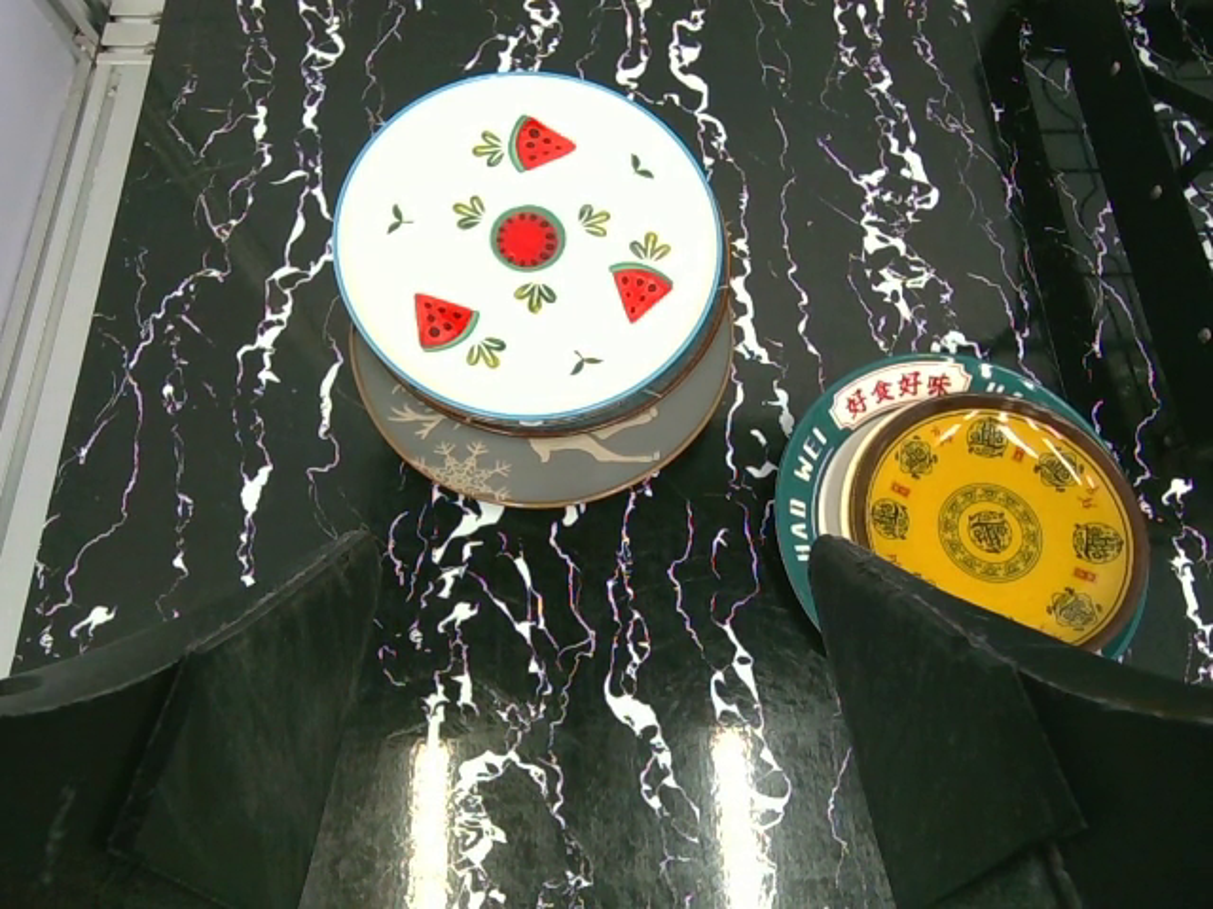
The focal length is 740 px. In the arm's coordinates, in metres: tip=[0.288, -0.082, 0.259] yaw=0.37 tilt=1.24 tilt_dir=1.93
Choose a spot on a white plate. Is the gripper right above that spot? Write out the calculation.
White plate: at (516, 355)
Where the gripper would land: (585, 673)
Offset right in the picture: about -0.040 m
Offset up in the picture: about 0.155 m
Picture right, in the arm's axes = (cos(yaw), sin(yaw)) = (cos(0.37), sin(0.37)) = (0.932, 0.362)
Picture up, in the arm's axes = (-sin(yaw), cos(yaw)) = (-0.362, 0.932)
Move = offset right * picture right + offset up * picture up = -0.040 * (0.932, 0.362) + 0.155 * (-0.362, 0.932) = (-0.093, 0.130) m
Target = tip + move = (0.288, -0.082) + (-0.093, 0.130) = (0.195, 0.048) m
Distance to move = sqrt((-0.093)^2 + 0.130^2) = 0.160 m
Lined up (within 0.02 m)? 0.160 >= 0.02, so no
